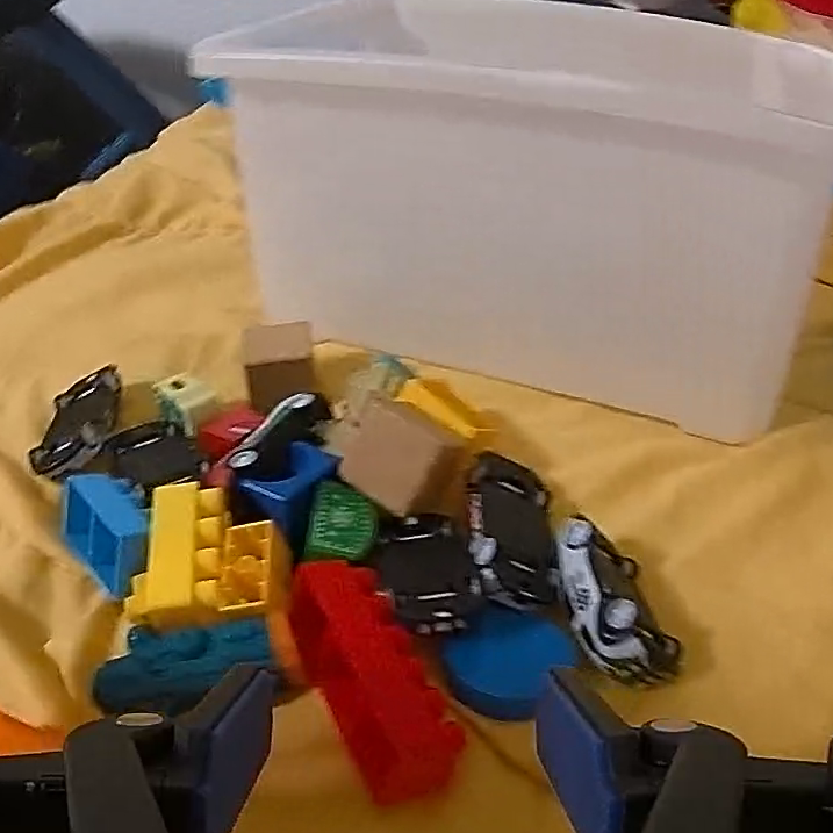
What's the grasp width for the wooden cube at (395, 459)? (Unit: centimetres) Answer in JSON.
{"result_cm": 3.8}
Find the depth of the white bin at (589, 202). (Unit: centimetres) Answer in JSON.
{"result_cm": 29.6}
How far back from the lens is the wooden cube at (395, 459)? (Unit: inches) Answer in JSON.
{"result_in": 11.5}
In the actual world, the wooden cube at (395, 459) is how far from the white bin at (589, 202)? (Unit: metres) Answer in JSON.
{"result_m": 0.116}
